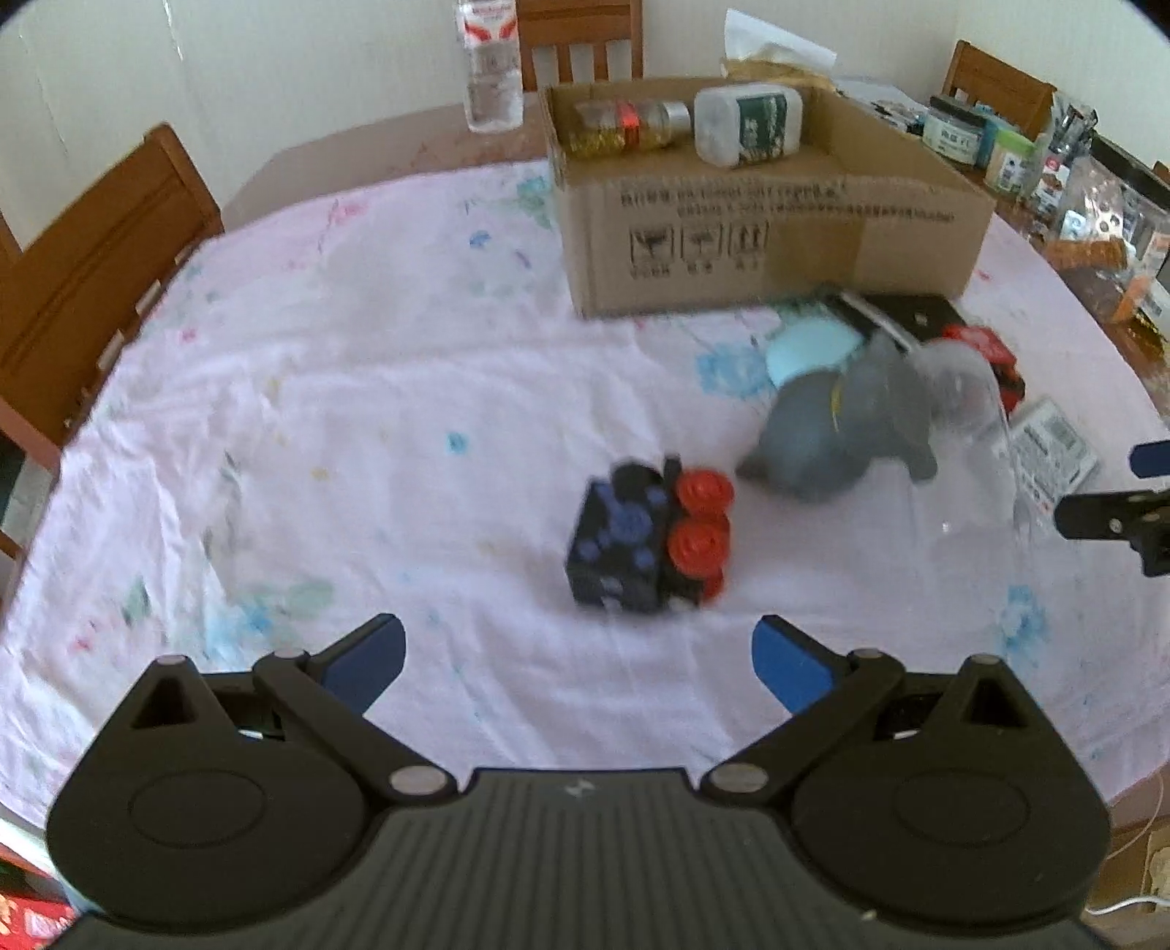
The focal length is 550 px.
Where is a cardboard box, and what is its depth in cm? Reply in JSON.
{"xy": [867, 213], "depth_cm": 22.1}
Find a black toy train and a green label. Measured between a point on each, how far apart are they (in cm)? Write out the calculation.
Black toy train: pixel (651, 542), depth ≈ 16.6 cm
Green label: pixel (761, 113), depth ≈ 31.6 cm
Difference in the image plane ≈ 31.6 cm
Depth difference = 31.6 − 16.6 = 15.0 cm
Straight-line distance = √(difference in the image plane² + depth difference²) = √(31.6² + 15.0²) = 35.0 cm
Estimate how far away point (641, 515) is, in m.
0.172
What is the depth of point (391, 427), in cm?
23.7
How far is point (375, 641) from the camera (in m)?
0.119
